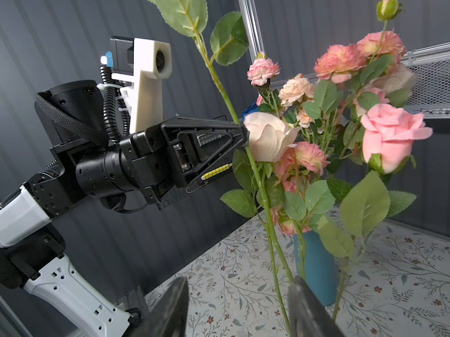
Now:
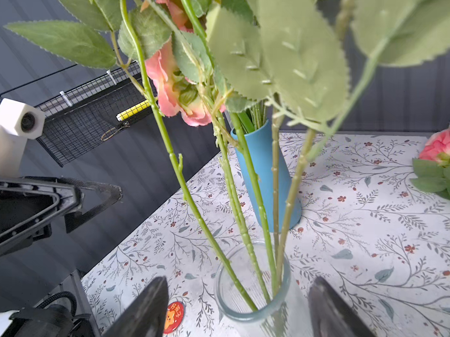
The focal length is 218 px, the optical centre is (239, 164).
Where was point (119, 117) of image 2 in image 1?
[203, 177]
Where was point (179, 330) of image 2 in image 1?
out of view
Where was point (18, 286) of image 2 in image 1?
[100, 289]
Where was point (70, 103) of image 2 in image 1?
hidden
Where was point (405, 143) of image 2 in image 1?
[445, 250]
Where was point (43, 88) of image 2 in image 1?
hidden
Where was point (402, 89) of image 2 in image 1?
[445, 199]
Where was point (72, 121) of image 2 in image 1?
hidden
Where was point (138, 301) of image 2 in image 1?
on the gripper
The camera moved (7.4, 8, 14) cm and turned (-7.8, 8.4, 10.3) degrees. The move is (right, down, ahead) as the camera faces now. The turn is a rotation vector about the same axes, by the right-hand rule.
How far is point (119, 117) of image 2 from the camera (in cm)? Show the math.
Match in image 1: (203, 177)
Lens distortion: small
Without the rotation = (203, 177) rotated by (7.8, -8.4, -10.3) degrees = (170, 157)
Parallax in x = 170 - 119 = 51 px
Pixels from centre = 170 - 239 = -69 px
Depth = (focal length * move right - pixels from centre * move ahead) / parallax = (218 * 7.4 - (-69) * 14) / 51 = (1613.2 - (-966)) / 51 = 2579.2 / 51 = 50.6 cm
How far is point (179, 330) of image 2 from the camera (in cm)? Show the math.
Match in image 1: out of view, so can't triangulate
Depth: about 37.2 cm
